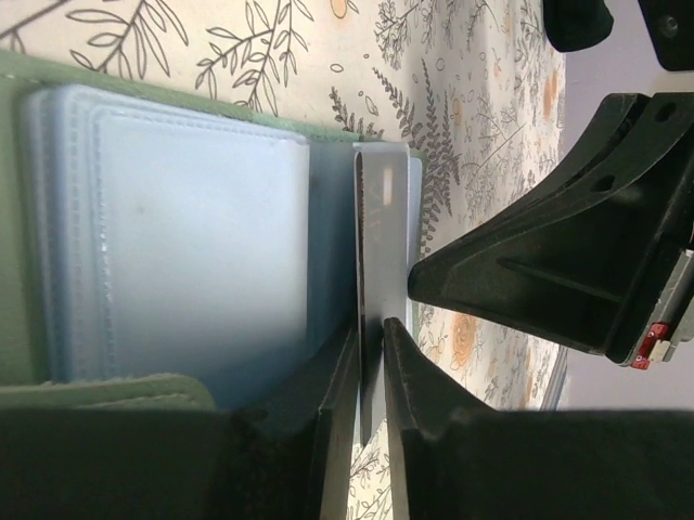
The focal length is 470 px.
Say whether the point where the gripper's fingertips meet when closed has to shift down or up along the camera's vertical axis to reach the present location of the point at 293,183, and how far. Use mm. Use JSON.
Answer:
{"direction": "up", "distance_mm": 39}

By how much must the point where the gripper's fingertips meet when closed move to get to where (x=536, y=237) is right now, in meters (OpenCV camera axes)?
(0.064, -0.029, 0.024)

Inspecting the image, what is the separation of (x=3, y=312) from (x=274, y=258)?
0.052 m

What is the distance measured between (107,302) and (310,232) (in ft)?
0.190

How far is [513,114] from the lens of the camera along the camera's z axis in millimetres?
331

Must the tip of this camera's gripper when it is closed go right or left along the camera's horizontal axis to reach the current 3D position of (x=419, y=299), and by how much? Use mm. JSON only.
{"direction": "right", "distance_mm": 20}

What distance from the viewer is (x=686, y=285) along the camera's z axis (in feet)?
0.526

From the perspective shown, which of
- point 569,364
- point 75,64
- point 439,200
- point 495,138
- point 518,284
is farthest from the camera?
point 569,364

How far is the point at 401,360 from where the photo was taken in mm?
101

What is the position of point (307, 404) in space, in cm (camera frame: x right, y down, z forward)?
(-0.7, 2.4, 7.9)

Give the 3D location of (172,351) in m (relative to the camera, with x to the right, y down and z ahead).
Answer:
(-0.033, 0.017, 0.090)

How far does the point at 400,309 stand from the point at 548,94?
1.217 feet

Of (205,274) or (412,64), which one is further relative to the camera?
(412,64)

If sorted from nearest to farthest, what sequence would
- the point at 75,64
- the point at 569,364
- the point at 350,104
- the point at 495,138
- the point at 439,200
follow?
the point at 75,64, the point at 350,104, the point at 439,200, the point at 495,138, the point at 569,364

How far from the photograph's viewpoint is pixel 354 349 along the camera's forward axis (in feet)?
0.418

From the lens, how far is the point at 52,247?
0.243ft

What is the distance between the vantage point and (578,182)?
172 millimetres

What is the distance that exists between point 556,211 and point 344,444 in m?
0.115

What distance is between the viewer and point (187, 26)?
0.326 ft

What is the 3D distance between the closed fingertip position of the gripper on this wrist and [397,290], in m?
0.016

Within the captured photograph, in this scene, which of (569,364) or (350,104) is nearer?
(350,104)

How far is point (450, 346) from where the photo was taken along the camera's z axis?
25.2 centimetres

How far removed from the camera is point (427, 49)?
0.199m

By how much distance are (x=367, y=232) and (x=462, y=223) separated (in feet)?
0.430

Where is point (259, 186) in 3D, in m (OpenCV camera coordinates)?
(-0.019, -0.016, 0.105)

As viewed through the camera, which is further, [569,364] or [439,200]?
[569,364]
